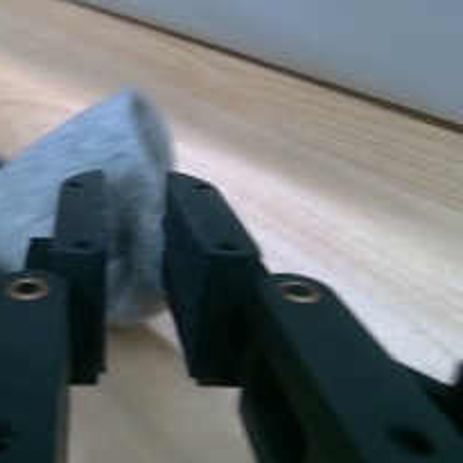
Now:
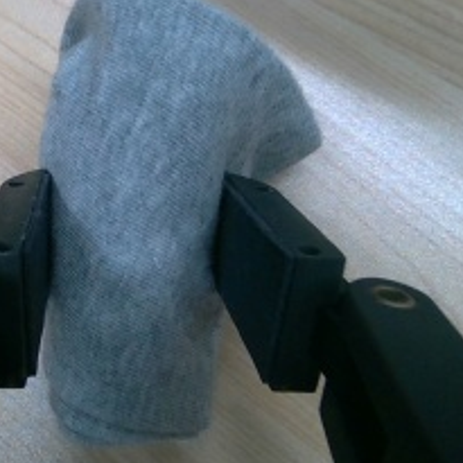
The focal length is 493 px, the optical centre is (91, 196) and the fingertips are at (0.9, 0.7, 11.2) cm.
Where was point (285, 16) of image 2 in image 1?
[276, 151]
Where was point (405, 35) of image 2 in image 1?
[367, 161]
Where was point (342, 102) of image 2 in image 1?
[330, 206]
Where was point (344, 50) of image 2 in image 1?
[325, 172]
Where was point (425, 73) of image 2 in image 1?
[389, 185]
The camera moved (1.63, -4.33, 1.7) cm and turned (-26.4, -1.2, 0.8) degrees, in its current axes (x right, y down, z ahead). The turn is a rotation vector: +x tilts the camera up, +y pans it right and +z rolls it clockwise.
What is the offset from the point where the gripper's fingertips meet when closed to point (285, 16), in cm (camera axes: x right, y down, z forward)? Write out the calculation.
Same point in image 1: (276, 151)
Lens distortion: small
With the camera's turn undone = (276, 151) rotated by (26.4, 1.2, -0.8) degrees = (319, -113)
Disparity in y = -113 - 16 = -129 px
Pixels from centre = -113 - 196 = -309 px
Depth = (focal length × move down - pixels from centre × move ahead) / disparity = (493 × (-4.33) - (-309) × 1.7) / (-129) = (-2134.69 - (-525.3)) / (-129) = -1609.39 / (-129) = 12.5 cm
Right of the camera = (x - centre x) × depth / focal length = (285 - 91) × 12.5 / 493 = 4.9 cm
Down from the camera = (y - centre y) × depth / focal length = (16 - 196) × 12.5 / 493 = -4.6 cm
Offset = (right, down, depth) - fingertips = (4.9, -4.6, 12.5) - (0.9, 0.7, 11.2) = (4.0, -5.3, 1.3) cm
Is that point where the fingertips would close? no
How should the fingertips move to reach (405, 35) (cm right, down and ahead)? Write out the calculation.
Same point in image 1: (367, 161)
Lens distortion: small
With the camera's turn undone = (367, 161) rotated by (26.4, 1.2, -0.8) degrees = (424, -101)
Disparity in y = -101 - 35 = -136 px
Pixels from centre = -101 - 196 = -297 px
Depth = (focal length × move down - pixels from centre × move ahead) / disparity = (493 × (-4.33) - (-297) × 1.7) / (-136) = (-2134.69 - (-504.9)) / (-136) = -1629.79 / (-136) = 12.0 cm
Right of the camera = (x - centre x) × depth / focal length = (405 - 91) × 12.0 / 493 = 7.6 cm
Down from the camera = (y - centre y) × depth / focal length = (35 - 196) × 12.0 / 493 = -3.9 cm
Offset = (right, down, depth) - fingertips = (7.6, -3.9, 12.0) - (0.9, 0.7, 11.2) = (6.7, -4.6, 0.8) cm
Is that point where the fingertips would close? no
